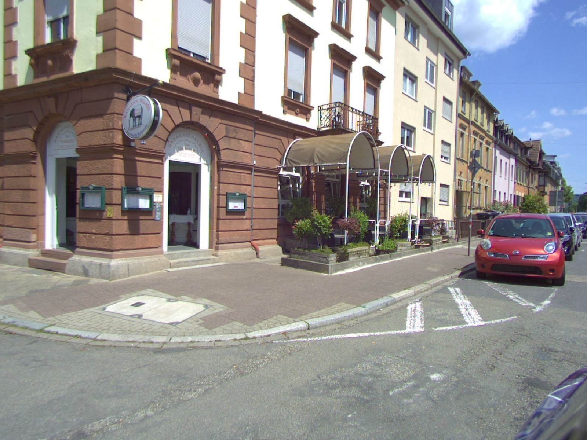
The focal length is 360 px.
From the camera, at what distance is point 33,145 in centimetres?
843

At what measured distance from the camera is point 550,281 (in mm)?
8496

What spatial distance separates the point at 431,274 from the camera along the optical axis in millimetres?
8898

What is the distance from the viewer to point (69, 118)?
7.79 metres

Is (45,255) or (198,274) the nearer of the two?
(198,274)

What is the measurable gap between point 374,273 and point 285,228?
429 centimetres

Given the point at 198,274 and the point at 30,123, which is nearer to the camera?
the point at 198,274

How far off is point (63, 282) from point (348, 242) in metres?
6.81

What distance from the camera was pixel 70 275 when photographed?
24.7 feet

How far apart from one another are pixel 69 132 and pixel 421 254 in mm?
10907

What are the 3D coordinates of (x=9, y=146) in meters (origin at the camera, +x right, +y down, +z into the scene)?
(-7.19, -1.79, 8.70)

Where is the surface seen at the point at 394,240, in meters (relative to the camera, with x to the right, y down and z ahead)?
(3.12, 0.62, 11.65)

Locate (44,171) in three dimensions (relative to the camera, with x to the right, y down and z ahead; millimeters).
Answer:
(-6204, -1166, 8631)

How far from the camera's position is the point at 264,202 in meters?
11.2

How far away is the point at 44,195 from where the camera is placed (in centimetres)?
866

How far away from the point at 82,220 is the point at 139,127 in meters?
2.52

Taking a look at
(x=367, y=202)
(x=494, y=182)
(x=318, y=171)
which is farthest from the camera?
(x=494, y=182)

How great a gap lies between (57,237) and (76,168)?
2500 millimetres

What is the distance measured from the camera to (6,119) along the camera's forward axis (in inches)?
343

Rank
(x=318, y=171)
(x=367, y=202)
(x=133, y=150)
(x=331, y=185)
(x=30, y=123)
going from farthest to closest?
(x=367, y=202), (x=331, y=185), (x=318, y=171), (x=30, y=123), (x=133, y=150)

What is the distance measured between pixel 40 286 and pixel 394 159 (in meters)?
11.6

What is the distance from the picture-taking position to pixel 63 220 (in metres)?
9.24

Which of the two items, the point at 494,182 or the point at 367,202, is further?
the point at 494,182
